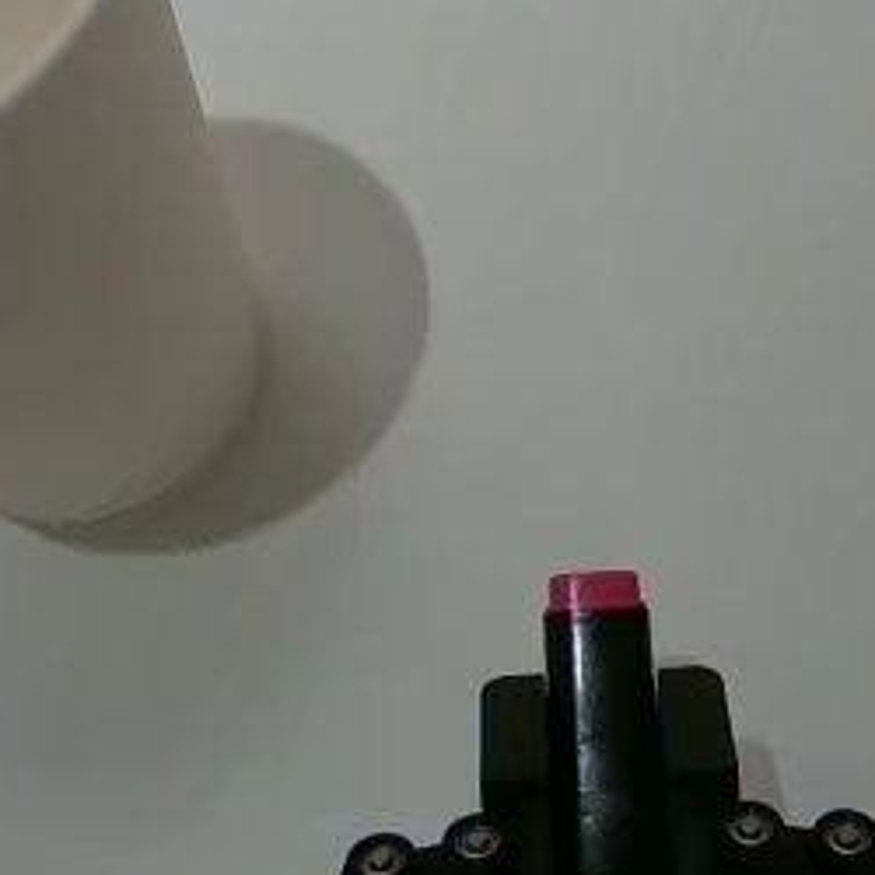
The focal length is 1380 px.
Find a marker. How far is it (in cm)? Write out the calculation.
Location: (603, 733)
Edges: (552, 785), (663, 776)
Apparent size = √((663 - 552)² + (785 - 776)²) = 111 px
Physical size ≈ 1.3 cm
Depth = focal length × physical size / apparent size = 1380 × 1.3 / 111 = 16.2 cm
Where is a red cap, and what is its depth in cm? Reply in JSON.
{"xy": [572, 593], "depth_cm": 16.4}
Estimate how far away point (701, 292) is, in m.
0.266
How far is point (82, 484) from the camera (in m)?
0.235
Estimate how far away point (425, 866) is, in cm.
14.3
